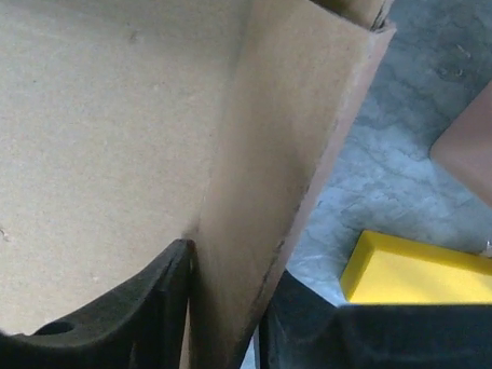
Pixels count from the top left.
If you cut the picture in two and binned the half without the part of the box at (100, 103), which half, left or right, did you bin? Format: JSON
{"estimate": "right"}
Which vertical line of a 3x3 composition grid lies closer to the small yellow block at (391, 270): left or right? Format: JSON
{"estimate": "right"}
